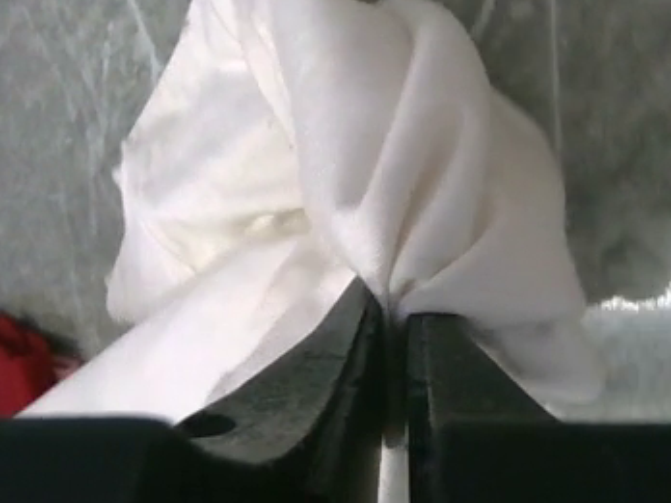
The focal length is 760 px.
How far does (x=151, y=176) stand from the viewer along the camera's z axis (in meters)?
0.386

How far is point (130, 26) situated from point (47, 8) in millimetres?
102

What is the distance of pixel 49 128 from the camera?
0.547m

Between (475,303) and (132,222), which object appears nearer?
(475,303)

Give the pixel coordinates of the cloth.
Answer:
(357, 158)

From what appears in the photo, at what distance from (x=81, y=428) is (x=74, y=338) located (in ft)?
2.115

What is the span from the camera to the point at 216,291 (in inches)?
12.46

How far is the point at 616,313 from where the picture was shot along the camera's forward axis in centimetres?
24.6

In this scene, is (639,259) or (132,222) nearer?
(639,259)

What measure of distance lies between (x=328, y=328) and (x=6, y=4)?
51.0 cm

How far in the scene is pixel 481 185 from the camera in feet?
0.440

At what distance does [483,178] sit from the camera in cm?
13.4

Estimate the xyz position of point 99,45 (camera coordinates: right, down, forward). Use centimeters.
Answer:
(-13.7, -12.1, 45.1)

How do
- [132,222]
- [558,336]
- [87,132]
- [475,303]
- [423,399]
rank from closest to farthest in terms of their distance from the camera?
[423,399], [475,303], [558,336], [132,222], [87,132]

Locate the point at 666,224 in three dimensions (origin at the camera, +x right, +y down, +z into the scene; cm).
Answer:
(10.1, -0.8, 22.1)

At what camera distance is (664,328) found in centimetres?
23.4

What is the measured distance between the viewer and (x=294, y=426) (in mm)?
76

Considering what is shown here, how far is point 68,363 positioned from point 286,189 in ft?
1.331
